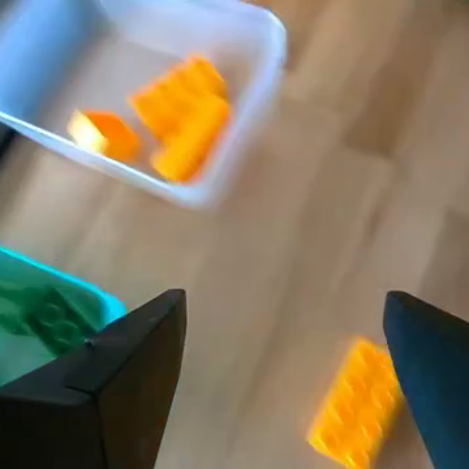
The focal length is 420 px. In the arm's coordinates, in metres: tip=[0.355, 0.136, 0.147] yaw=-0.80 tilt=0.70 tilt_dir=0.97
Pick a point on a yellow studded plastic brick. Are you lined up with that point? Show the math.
Yellow studded plastic brick: at (362, 401)
Where the gripper would land, going straight down: (314, 354)
Error right in the image ≈ 0.026 m
Error up in the image ≈ -0.026 m
Image right, in the arm's axes = (cos(yaw), sin(yaw)) = (cos(-0.80), sin(-0.80)) = (0.697, -0.717)
Image up, in the arm's axes = (-sin(yaw), cos(yaw)) = (0.717, 0.697)
Move = error right · image right + error up · image up = 0.026 · (0.697, -0.717) + (-0.026) · (0.717, 0.697) = (-0.001, -0.037) m
Target = tip + move = (0.355, 0.136) + (-0.001, -0.037) = (0.354, 0.099) m
Length of the move = √((-0.001)² + (-0.037)²) = 0.037 m
Lined up (within 0.02 m)? 0.037 ≥ 0.02, so no
